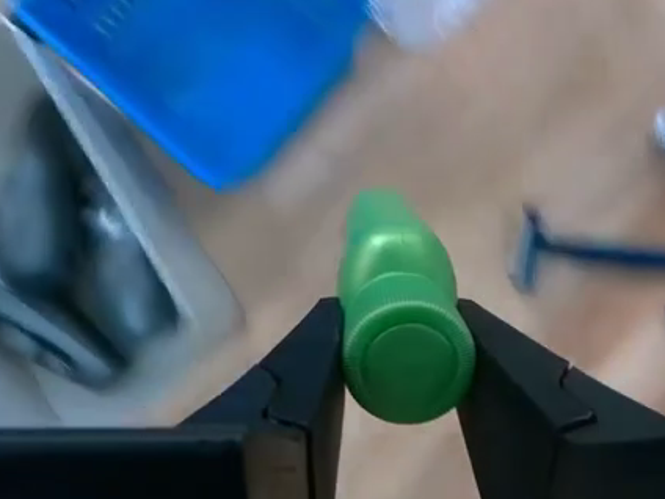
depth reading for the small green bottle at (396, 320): 8.0 cm
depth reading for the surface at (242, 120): 29.2 cm
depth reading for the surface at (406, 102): 27.6 cm
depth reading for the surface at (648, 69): 25.4 cm
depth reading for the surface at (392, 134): 27.6 cm
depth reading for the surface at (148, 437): 3.7 cm
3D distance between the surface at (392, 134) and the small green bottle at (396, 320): 21.1 cm
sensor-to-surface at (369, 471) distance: 26.5 cm
